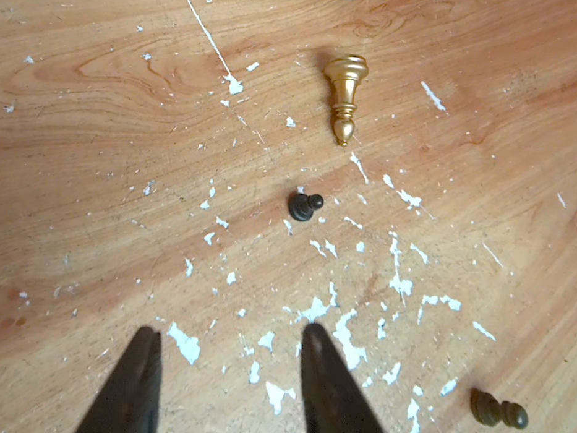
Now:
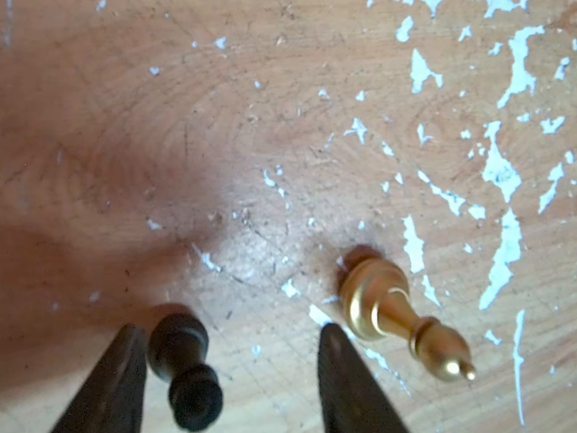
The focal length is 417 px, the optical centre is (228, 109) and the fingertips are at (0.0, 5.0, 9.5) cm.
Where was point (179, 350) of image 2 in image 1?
out of view
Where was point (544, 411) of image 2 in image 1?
out of view
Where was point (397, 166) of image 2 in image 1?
out of view
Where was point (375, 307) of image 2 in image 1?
out of view
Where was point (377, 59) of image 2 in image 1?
[242, 406]
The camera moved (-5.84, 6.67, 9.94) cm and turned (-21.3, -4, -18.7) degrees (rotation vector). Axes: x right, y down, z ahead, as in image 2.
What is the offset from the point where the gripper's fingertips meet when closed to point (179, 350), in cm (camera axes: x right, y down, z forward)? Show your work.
Same point in image 1: out of view, so can't triangulate
Estimated depth ≈ 11.0 cm
Right of the camera ≈ -1.3 cm
Down from the camera ≈ 6.0 cm
Offset = (right, down, depth) - fingertips = (-1.3, 6.0, 11.0) - (0.0, 5.0, 9.5) = (-1.3, 1.0, 1.5) cm
Between the fingers? maybe
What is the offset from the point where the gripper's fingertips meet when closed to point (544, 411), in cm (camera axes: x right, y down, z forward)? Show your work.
Same point in image 1: out of view, so can't triangulate
Estimated depth ≈ 18.4 cm
Right of the camera ≈ 14.0 cm
Down from the camera ≈ 12.5 cm
Offset = (right, down, depth) - fingertips = (14.0, 12.5, 18.4) - (0.0, 5.0, 9.5) = (14.0, 7.5, 8.9) cm
Between the fingers? no
